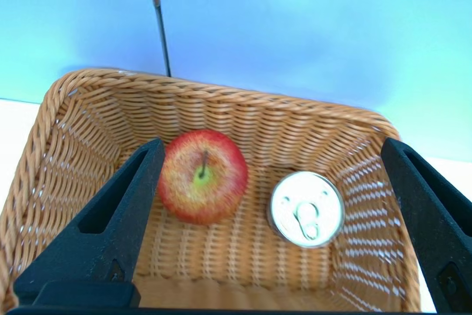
Input: how far away is the orange basket at pixel x=222, y=265 from the camera in this shot
(in centimeters) Return JSON.
Output: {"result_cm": 26.8}
Input: Estimate the small white-lidded jar at pixel x=306, y=204's real width, not how big it looks in the image. (in centimeters) Return JSON.
Output: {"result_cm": 6.8}
Input: Which is more close to camera, the round red-and-yellow apple at pixel x=203, y=176 or the small white-lidded jar at pixel x=306, y=204? Return JSON.
Output: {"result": "round red-and-yellow apple"}
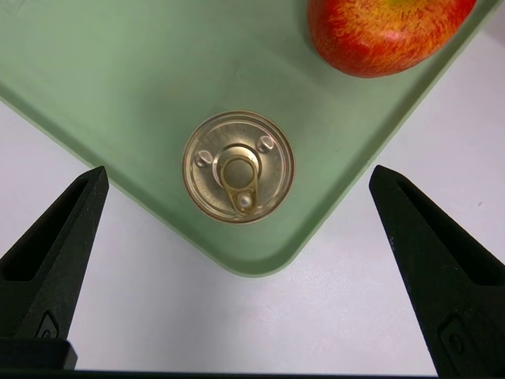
Input: how far away is the red apple at pixel x=375, y=36 from the camera in this shot
(in centimeters) Return JSON.
Output: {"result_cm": 16.2}
Input: Estimate the tin at pixel x=239, y=157's real width, not how big it looks in the image. (in centimeters) Return JSON.
Output: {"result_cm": 6.5}
Input: Which is more close to camera, the tin at pixel x=239, y=157 or the tray at pixel x=115, y=71? Return JSON.
Output: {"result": "tin"}
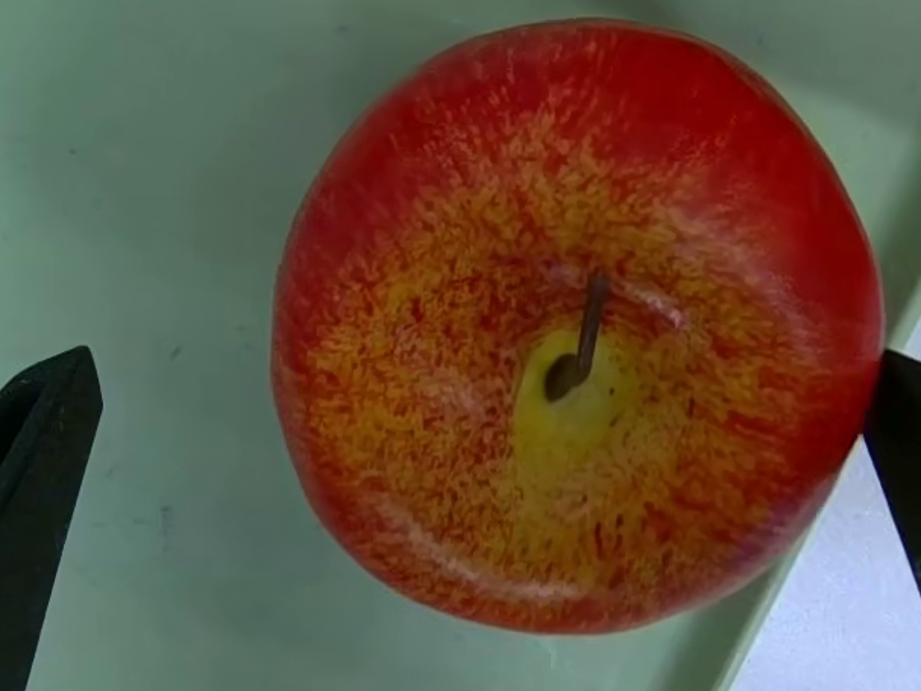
Input: how far away is the round red-and-yellow apple at pixel x=584, y=161 from the camera in this shot
(in centimeters) Return JSON.
Output: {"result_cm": 9.8}
Input: Estimate the round red-and-yellow apple at pixel x=584, y=161's real width, not how big it looks in the image. (in centimeters) Return JSON.
Output: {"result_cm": 6.7}
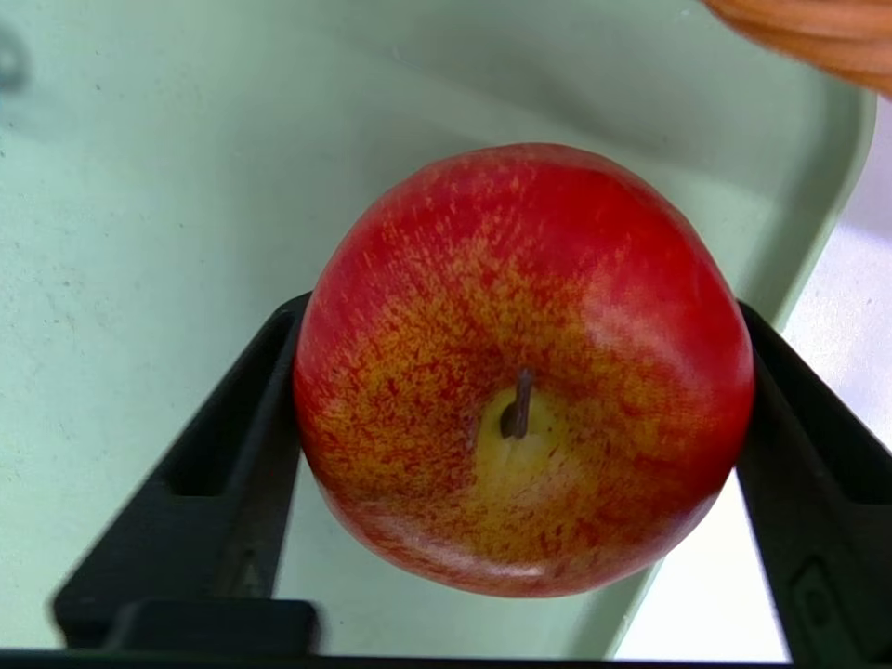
Input: how far away is the round red-and-yellow apple at pixel x=523, y=359 from the camera in this shot
(in centimeters) Return JSON.
Output: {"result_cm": 7.8}
